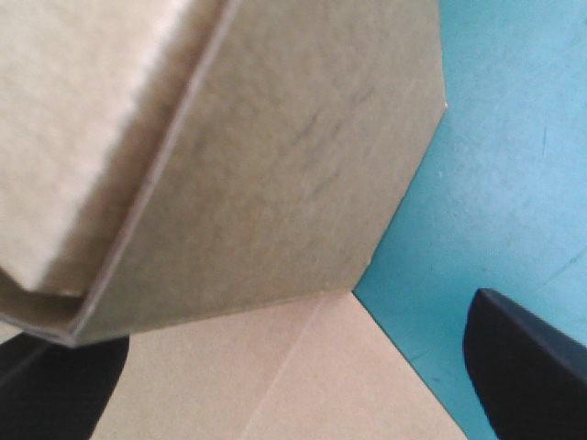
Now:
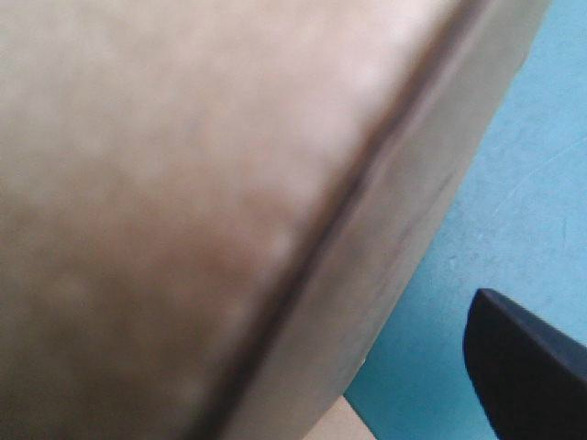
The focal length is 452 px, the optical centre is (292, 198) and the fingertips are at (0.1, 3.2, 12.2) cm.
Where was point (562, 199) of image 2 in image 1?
[543, 110]
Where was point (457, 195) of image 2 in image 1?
[446, 112]
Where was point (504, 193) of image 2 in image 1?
[490, 107]
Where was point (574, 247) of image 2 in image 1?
[553, 154]
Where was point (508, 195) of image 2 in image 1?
[493, 109]
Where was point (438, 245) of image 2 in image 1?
[429, 158]
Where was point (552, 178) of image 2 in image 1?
[535, 91]
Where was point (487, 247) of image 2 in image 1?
[472, 159]
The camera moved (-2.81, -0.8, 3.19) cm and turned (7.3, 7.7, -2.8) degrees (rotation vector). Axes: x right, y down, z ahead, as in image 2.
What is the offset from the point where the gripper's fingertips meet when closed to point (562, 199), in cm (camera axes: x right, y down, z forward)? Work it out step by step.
In image 1: (543, 110)
Lens distortion: small
With the camera's turn undone = (543, 110) rotated by (-7.3, -7.7, 2.8) degrees = (468, 182)
Parallax in x = 468 - 562 = -94 px
Pixels from centre = 468 - 292 = 176 px
Depth = (focal length · move right - pixels from centre · move ahead) / parallax = (452 · (-2.81) - 176 · 3.19) / (-94) = (-1270.12 - 561.44) / (-94) = -1831.56 / (-94) = 19.5 cm
Right of the camera ≈ 11.5 cm
Down from the camera ≈ 0.0 cm
From the fingertips = (right, down, depth) - fingertips = (11.5, 0.0, 19.5) - (0.1, 3.2, 12.2) = (11.4, -3.2, 7.3) cm
Would the fingertips close on that exact spot? no
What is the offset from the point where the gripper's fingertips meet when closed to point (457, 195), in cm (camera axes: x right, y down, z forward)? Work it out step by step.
In image 1: (446, 112)
Lens distortion: small
With the camera's turn undone = (446, 112) rotated by (-7.3, -7.7, 2.8) degrees = (381, 178)
Parallax in x = 381 - 457 = -76 px
Pixels from centre = 381 - 292 = 89 px
Depth = (focal length · move right - pixels from centre · move ahead) / parallax = (452 · (-2.81) - 89 · 3.19) / (-76) = (-1270.12 - 283.91) / (-76) = -1554.03 / (-76) = 20.4 cm
Right of the camera = (x - centre x) · depth / focal length = (457 - 292) · 20.4 / 452 = 7.4 cm
Down from the camera = (y - centre y) · depth / focal length = (195 - 198) · 20.4 / 452 = -0.1 cm
From the fingertips = (right, down, depth) - fingertips = (7.4, -0.1, 20.4) - (0.1, 3.2, 12.2) = (7.3, -3.3, 8.2) cm
Would the fingertips close on that exact spot? no
